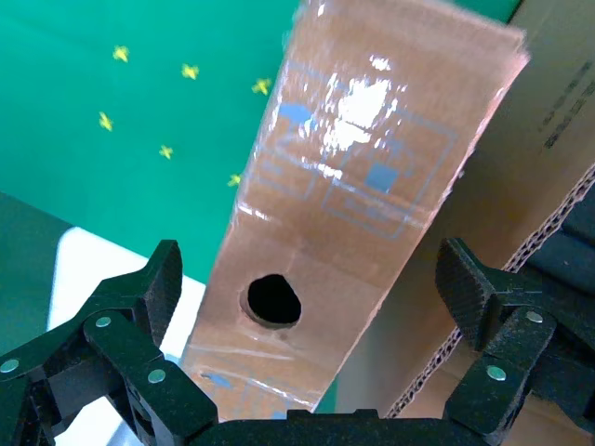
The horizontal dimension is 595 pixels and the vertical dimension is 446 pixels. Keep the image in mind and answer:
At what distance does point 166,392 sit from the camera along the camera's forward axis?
7.6cm

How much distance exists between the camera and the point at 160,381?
7.9 cm

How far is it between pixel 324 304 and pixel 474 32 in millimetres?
84

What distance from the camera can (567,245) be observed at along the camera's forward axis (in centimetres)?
38.7

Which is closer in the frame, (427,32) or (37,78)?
(427,32)

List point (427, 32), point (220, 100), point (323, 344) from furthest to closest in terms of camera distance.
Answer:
point (220, 100) > point (323, 344) > point (427, 32)

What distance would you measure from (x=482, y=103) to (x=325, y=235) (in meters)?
0.053

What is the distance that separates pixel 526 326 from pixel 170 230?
374mm

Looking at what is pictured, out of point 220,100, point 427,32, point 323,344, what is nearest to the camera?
point 427,32

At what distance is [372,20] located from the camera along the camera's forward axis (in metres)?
0.099

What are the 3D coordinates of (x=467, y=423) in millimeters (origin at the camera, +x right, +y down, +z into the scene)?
(29, 34, 69)

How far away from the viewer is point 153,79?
353 millimetres

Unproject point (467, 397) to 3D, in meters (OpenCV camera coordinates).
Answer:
(0.031, 0.032, 0.075)

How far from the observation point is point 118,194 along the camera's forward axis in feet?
1.351

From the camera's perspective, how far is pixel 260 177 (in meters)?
0.115

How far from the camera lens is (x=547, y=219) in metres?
0.154

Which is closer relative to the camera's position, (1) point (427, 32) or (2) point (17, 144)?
(1) point (427, 32)

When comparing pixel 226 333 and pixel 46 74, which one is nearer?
pixel 226 333

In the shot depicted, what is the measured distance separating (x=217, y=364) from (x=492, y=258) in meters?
0.124

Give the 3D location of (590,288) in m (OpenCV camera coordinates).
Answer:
(0.287, 0.064, 0.402)

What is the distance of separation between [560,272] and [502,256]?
285mm

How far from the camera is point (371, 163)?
10.9 cm

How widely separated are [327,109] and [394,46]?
22mm
